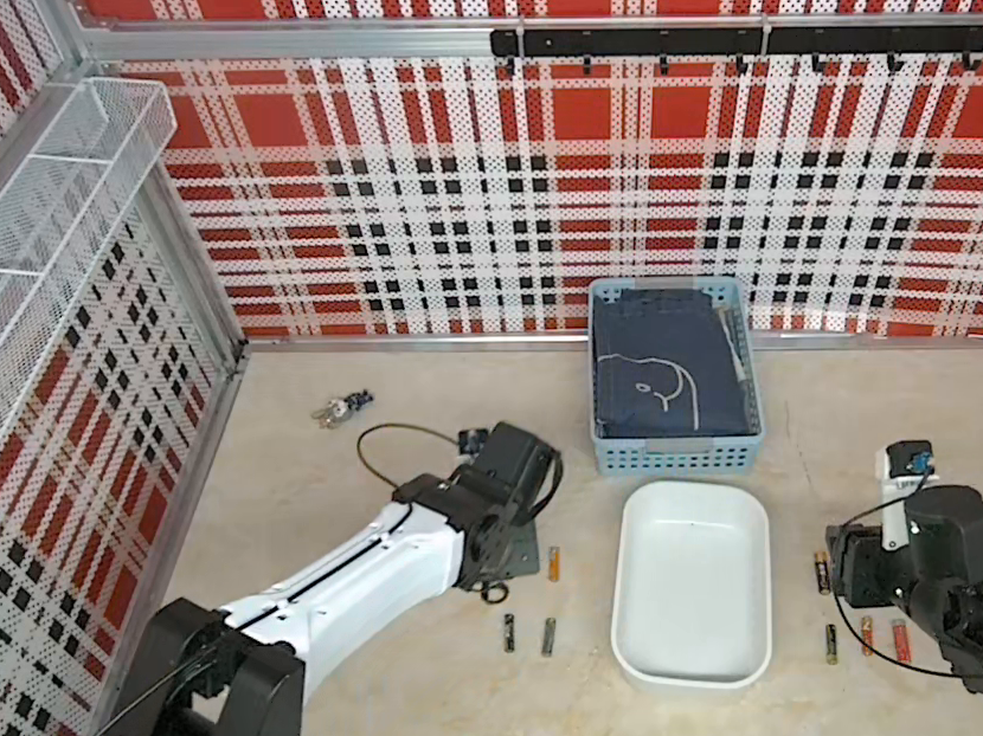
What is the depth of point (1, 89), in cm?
81.9
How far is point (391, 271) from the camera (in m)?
1.205
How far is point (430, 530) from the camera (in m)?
0.611
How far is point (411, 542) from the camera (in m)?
0.596
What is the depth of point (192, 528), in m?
1.047
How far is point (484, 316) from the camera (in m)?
1.276
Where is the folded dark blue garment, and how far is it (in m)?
(668, 361), 1.097 m
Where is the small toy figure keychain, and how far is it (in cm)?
(328, 414), 113.0 cm
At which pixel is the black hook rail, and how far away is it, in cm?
(975, 37), 90.1 cm
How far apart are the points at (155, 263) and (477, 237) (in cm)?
40.7
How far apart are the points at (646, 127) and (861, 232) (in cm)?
33.9
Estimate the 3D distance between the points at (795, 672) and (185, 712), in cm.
62.5
